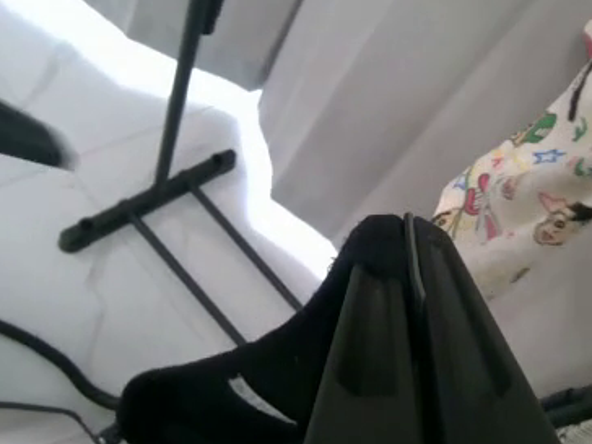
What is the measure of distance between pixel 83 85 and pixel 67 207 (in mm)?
288

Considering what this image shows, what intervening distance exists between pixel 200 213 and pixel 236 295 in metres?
0.189

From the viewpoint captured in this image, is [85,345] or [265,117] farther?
[265,117]

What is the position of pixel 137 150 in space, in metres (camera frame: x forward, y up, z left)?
(1.120, 0.145, 0.322)

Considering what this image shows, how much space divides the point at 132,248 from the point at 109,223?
0.198 ft

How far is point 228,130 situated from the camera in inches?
47.84

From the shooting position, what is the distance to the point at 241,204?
113.7 centimetres

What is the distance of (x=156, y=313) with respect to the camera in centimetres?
97.7

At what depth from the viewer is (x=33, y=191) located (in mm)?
1014

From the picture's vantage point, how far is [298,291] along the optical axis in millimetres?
1077

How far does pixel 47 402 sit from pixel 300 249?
0.536 metres

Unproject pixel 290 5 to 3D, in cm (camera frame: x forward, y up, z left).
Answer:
(112.3, 45.5, 0.9)

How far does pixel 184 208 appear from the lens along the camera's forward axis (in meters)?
1.096

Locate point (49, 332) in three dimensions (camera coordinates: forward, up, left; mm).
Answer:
(900, -185, 406)

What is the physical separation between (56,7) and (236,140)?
1.573 ft

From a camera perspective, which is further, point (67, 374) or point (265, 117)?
point (265, 117)

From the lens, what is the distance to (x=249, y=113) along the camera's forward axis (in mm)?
1260

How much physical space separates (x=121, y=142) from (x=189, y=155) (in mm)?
136

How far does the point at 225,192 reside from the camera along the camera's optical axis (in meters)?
1.139

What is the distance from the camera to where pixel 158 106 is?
1184mm
